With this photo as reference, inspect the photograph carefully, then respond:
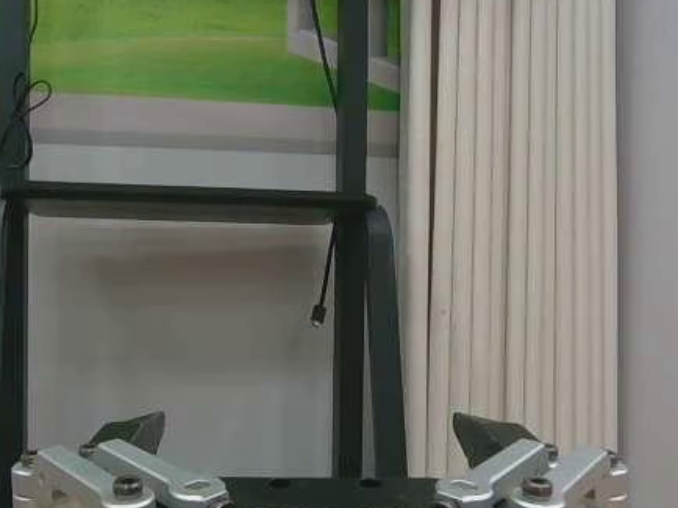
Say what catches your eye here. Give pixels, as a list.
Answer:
- black TV stand [180, 218]

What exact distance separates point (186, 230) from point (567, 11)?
29.24 inches

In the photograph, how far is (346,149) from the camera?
1017 millimetres

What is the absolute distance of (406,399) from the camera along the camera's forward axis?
1007 mm

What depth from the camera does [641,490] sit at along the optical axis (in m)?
1.06

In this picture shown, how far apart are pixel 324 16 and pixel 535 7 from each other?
355 millimetres

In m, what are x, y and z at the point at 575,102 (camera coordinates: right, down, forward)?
(0.395, -0.253, 1.080)

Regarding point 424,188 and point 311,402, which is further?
point 311,402

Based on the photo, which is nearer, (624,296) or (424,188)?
(424,188)

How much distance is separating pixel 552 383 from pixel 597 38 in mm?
590

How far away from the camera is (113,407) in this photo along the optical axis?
1.02 metres

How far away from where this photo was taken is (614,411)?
1085mm

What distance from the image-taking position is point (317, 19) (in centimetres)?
110.8

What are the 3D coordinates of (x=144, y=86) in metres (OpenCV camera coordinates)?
(-0.335, -0.288, 1.041)

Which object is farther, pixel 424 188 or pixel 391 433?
pixel 424 188

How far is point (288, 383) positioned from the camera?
1097mm

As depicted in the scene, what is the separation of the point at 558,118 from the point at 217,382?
73.7 cm

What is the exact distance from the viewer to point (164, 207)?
0.82 metres
